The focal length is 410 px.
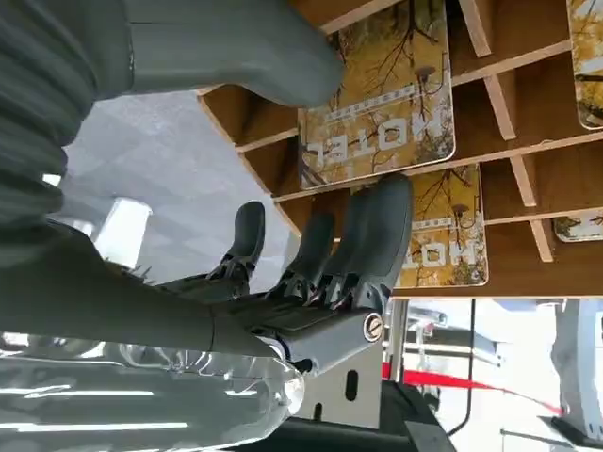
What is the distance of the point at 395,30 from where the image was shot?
0.112 metres

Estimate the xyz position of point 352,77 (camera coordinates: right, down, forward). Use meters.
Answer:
(0.015, -0.044, 0.120)

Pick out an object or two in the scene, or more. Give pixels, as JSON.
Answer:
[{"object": "yellow printed hotel cards", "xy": [383, 103]}]

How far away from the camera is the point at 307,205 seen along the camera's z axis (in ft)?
0.588

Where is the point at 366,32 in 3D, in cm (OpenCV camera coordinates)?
(1.9, -5.7, 11.8)

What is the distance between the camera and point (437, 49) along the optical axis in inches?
3.99

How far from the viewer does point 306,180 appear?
128mm

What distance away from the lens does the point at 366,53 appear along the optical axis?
11.8cm

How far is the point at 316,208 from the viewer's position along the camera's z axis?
179 mm

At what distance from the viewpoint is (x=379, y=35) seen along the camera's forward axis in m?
0.115

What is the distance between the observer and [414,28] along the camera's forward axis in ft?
0.351
